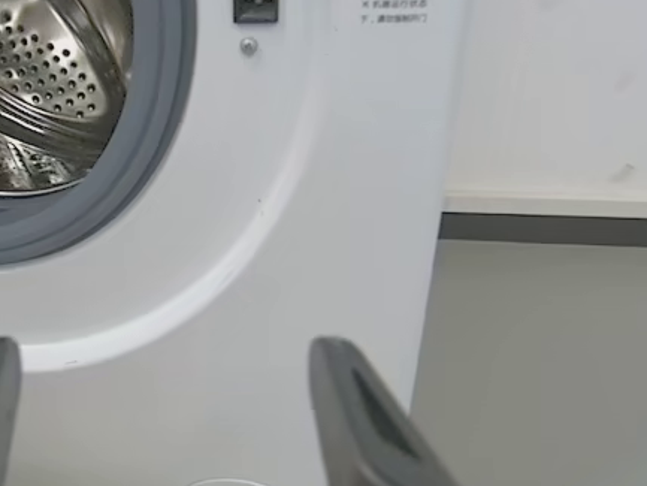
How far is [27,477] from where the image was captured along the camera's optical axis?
21.99 inches

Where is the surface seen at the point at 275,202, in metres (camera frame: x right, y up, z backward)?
(-0.028, 0.023, -0.424)

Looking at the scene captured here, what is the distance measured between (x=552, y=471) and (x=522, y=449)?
3.7 cm

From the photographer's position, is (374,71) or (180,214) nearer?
(374,71)

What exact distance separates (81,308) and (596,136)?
2.512 ft

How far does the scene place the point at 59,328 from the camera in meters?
0.490

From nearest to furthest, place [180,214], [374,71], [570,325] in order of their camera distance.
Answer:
1. [374,71]
2. [180,214]
3. [570,325]

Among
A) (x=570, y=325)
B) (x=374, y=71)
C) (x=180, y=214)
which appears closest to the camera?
(x=374, y=71)

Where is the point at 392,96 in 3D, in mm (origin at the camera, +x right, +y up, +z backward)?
(30, 70, -381)

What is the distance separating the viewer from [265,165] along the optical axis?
0.421 m

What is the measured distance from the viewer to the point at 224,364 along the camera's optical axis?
0.479m

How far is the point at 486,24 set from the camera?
95.9 centimetres

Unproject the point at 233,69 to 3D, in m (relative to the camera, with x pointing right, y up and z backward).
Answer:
(-0.048, 0.091, -0.397)

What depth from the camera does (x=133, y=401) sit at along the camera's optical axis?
504 millimetres

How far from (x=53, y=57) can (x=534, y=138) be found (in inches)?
24.17

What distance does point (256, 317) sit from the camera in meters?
0.457

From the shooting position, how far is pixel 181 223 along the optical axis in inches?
17.56

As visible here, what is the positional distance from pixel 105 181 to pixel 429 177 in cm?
18.3

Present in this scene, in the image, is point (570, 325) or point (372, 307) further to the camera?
point (570, 325)

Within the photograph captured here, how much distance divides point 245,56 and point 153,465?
31.6cm

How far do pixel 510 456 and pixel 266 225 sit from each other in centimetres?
47.1

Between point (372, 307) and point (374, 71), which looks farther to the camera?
point (372, 307)

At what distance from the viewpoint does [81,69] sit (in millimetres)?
786
